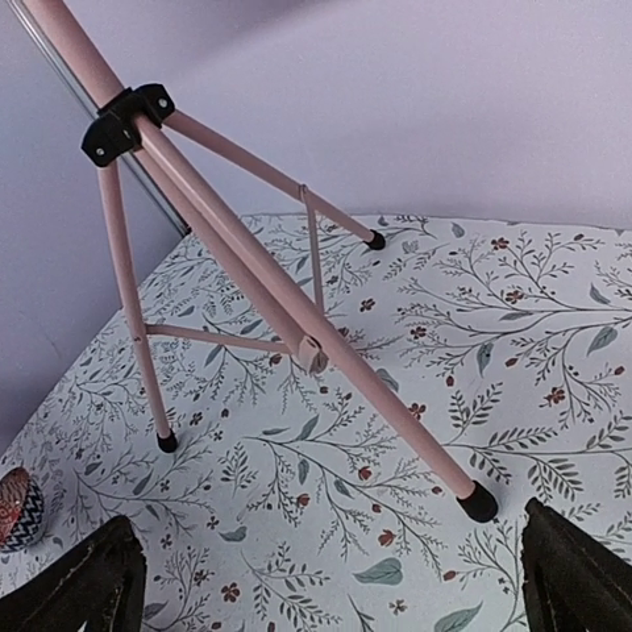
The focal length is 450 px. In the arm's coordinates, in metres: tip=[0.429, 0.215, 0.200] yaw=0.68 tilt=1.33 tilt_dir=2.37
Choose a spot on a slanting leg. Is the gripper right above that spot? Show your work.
Slanting leg: pixel (108, 177)
Where the gripper would land: (476, 627)
Gap right in the image: about -0.117 m
Gap up in the image: about 0.207 m
Image right, in the arm's axes = (cos(yaw), sin(yaw)) = (cos(0.68), sin(0.68)) = (0.778, 0.629)
Image up, in the arm's axes = (-sin(yaw), cos(yaw)) = (-0.629, 0.778)
Move = gap right * image right + gap up * image up = -0.117 * (0.778, 0.629) + 0.207 * (-0.629, 0.778) = (-0.221, 0.087) m
Target = tip + move = (0.429, 0.215) + (-0.221, 0.087) = (0.208, 0.302) m
Distance to move = sqrt((-0.221)^2 + 0.087^2) = 0.238 m
Lined up (within 0.02 m)? 0.238 >= 0.02, so no
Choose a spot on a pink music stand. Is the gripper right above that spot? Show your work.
Pink music stand: pixel (132, 115)
Where the gripper would land: (476, 627)
Gap right in the image: about -0.073 m
Gap up in the image: about 0.194 m
Image right, in the arm's axes = (cos(yaw), sin(yaw)) = (cos(0.68), sin(0.68)) = (0.778, 0.629)
Image up, in the arm's axes = (-sin(yaw), cos(yaw)) = (-0.629, 0.778)
Move = gap right * image right + gap up * image up = -0.073 * (0.778, 0.629) + 0.194 * (-0.629, 0.778) = (-0.179, 0.105) m
Target = tip + move = (0.429, 0.215) + (-0.179, 0.105) = (0.250, 0.320) m
Distance to move = sqrt((-0.179)^2 + 0.105^2) = 0.208 m
Lined up (within 0.02 m)? 0.208 >= 0.02, so no
